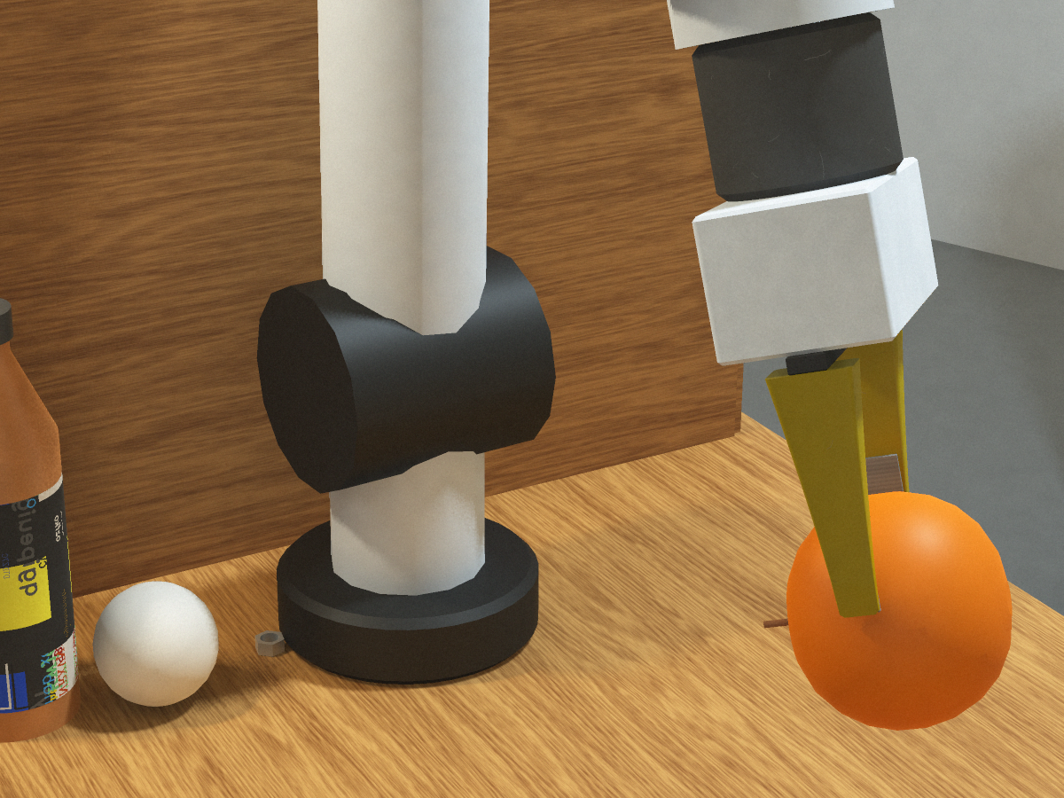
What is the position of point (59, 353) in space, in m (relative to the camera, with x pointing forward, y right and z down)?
(1.074, -0.226, -0.022)

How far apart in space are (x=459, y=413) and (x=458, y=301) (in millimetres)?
52

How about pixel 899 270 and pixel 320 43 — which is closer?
pixel 899 270

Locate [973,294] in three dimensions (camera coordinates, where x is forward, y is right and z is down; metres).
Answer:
(3.637, 0.716, -0.169)

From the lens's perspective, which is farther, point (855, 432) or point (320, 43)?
point (320, 43)

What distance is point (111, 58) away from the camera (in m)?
1.037

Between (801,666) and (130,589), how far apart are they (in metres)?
0.365

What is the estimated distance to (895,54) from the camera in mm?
3829

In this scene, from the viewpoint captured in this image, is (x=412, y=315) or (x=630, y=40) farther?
(x=630, y=40)

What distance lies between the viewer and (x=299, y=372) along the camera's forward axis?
102.4 cm

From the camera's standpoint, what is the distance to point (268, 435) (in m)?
1.150

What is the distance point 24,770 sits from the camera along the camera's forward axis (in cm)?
97.6

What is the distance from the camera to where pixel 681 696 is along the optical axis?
3.408 ft

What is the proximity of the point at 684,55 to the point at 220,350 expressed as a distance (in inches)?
11.78

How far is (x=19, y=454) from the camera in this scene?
3.120 ft

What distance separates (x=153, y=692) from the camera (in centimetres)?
100.3

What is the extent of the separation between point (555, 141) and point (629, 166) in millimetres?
52
